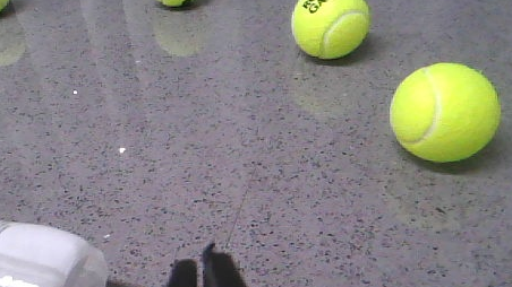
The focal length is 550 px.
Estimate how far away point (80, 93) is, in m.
0.505
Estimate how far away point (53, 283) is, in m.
0.254
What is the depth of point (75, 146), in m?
0.437
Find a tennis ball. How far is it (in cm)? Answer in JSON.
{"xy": [331, 15], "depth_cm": 47.0}
